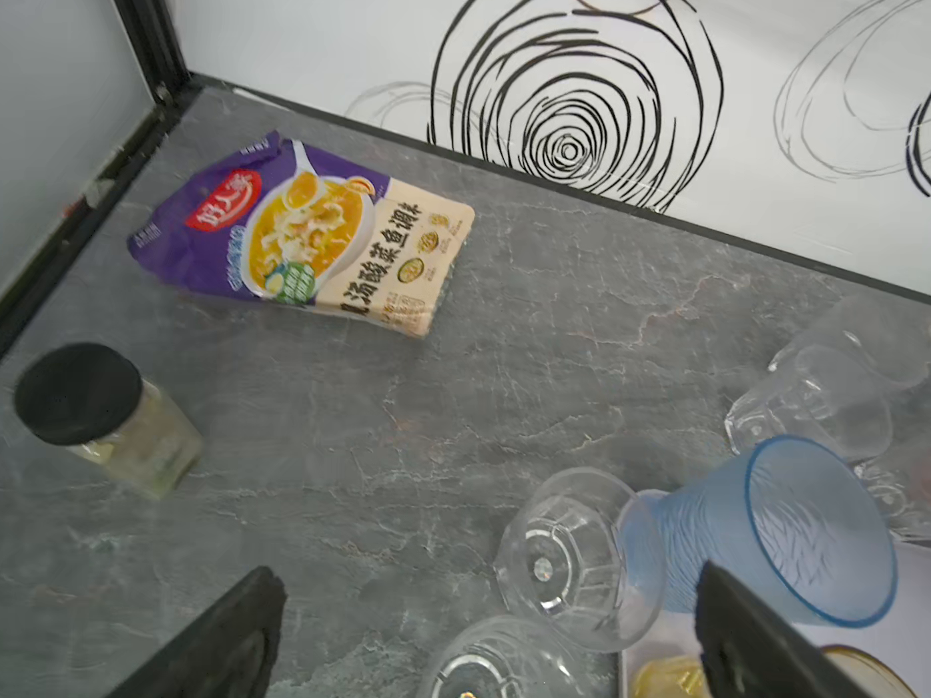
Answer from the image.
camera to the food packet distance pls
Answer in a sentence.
From the lens, the food packet is about 36.8 cm away.
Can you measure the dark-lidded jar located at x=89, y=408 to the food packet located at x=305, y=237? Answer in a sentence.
Between the dark-lidded jar and the food packet, the distance is 20.1 cm.
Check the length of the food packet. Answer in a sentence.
A ruler laid along the food packet would read about 23.8 cm.
